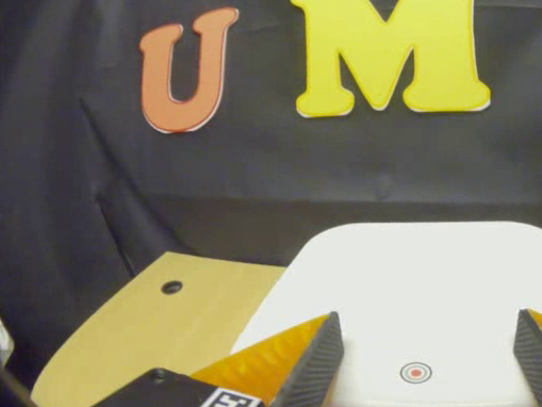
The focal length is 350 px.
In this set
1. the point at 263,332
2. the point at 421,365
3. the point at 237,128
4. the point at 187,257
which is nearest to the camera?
the point at 421,365

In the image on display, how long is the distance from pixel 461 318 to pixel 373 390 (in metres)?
0.07

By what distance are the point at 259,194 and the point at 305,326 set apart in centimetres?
58.3

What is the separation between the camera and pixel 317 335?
0.461 ft

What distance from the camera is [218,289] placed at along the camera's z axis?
29.75 inches

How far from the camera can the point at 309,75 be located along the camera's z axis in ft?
1.93

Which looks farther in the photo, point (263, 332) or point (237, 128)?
point (237, 128)

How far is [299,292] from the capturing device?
22.3 centimetres

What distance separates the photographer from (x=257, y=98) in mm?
656

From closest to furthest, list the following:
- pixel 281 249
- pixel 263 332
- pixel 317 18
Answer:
pixel 263 332 → pixel 317 18 → pixel 281 249

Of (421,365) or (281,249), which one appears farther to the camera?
(281,249)

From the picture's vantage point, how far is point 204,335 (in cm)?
61.1

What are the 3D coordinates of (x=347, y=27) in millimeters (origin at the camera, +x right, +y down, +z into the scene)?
(104, -346, 516)

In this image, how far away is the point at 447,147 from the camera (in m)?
0.51

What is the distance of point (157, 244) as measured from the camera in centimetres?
99.8

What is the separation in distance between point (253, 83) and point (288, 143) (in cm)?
15.3

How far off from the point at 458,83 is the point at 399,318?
0.47 metres

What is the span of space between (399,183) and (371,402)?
1.655 ft

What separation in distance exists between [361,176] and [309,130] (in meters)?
0.14

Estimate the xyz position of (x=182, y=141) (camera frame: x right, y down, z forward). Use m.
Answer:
(-0.220, -0.153, 0.781)

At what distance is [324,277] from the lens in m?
0.23

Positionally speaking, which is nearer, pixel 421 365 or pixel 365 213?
pixel 421 365

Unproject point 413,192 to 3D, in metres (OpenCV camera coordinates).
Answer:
(0.250, -0.022, 0.561)
